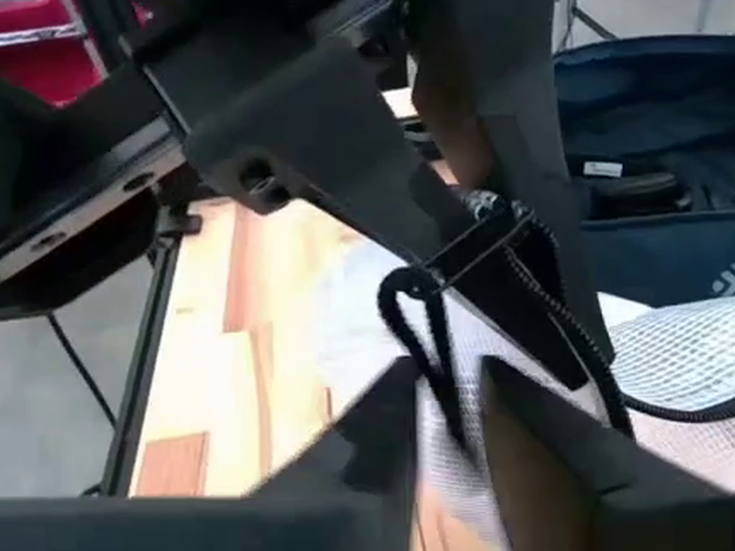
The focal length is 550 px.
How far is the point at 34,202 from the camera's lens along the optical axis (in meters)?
0.105

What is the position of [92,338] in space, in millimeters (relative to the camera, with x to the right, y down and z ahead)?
(-856, 198, 1781)

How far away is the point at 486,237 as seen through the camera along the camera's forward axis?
0.320ft

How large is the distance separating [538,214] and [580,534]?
0.057m

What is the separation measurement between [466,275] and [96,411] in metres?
1.715

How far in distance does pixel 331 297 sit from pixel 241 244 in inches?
4.98

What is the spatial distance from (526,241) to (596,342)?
0.078ft

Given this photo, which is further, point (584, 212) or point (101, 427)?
point (101, 427)

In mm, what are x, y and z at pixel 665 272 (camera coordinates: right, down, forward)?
(186, -2, 333)

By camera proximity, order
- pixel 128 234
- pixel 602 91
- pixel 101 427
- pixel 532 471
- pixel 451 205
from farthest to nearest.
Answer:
pixel 101 427, pixel 602 91, pixel 128 234, pixel 451 205, pixel 532 471

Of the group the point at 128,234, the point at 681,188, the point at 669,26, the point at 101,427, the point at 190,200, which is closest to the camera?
the point at 128,234

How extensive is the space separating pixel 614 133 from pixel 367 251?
0.275 meters

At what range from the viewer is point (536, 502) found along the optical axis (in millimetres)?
72

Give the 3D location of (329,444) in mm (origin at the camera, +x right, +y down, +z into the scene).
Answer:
(-4, 21, 68)

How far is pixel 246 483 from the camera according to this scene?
14.28 inches

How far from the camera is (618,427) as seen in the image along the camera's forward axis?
0.102 meters

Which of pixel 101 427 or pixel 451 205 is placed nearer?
pixel 451 205

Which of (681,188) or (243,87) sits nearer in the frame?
(243,87)

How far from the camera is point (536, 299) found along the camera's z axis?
0.101m

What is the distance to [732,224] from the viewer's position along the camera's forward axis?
0.317 meters

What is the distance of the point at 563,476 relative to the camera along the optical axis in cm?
6.3

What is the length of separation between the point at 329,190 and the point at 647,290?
0.312 meters

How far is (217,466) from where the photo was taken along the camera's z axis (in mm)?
375
